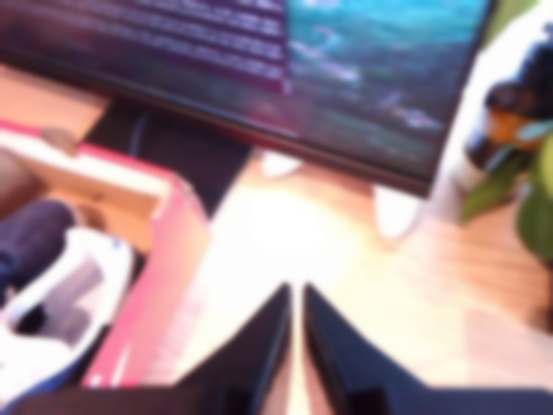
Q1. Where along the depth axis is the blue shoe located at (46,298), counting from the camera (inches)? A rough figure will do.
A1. The blue shoe located at (46,298) sits about 13 inches away.

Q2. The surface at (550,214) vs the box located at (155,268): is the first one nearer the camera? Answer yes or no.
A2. Yes.

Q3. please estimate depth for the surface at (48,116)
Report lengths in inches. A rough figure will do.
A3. That's 21 inches.

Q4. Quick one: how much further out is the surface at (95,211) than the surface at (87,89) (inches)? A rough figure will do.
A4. By about 3 inches.

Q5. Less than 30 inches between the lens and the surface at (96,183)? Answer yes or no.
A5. Yes.

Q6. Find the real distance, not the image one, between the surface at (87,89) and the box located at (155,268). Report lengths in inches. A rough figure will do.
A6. Straight line: 7 inches.

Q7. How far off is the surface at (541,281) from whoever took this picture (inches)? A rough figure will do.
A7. Looks like 15 inches.

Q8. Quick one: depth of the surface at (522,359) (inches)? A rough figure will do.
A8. I'd say 14 inches.

